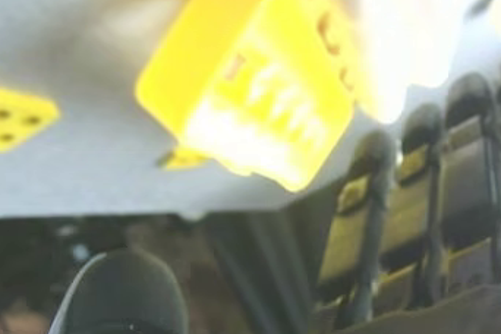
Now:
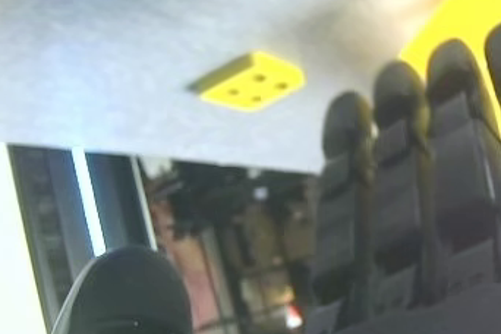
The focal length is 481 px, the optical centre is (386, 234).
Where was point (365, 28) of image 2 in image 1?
[112, 53]
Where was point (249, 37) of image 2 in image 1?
out of view
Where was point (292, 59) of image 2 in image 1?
[36, 91]
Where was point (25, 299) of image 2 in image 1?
out of view
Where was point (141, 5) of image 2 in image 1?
out of view
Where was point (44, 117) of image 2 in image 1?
out of view
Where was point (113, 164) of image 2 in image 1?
out of view
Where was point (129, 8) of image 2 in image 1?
out of view
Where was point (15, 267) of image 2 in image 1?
out of view
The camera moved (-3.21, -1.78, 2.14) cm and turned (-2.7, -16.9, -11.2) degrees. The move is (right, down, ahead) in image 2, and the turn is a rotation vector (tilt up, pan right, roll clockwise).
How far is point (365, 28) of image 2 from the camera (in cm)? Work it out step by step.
Same point in image 1: (112, 53)
Lens distortion: small
Corrected for the turn = (112, 53) rotated by (2.7, 16.9, 11.2) degrees = (310, 14)
Parallax in x = 310 - 365 = -55 px
Pixels from centre = 310 - 386 = -76 px
Depth = (focal length * move right - pixels from centre * move ahead) / parallax = (481 * (-3.21) - (-76) * 2.14) / (-55) = (-1544.01 - (-162.64)) / (-55) = -1381.37 / (-55) = 25.1 cm
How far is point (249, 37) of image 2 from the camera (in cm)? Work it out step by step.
Same point in image 1: out of view, so can't triangulate
Estimated depth ≈ 22.9 cm
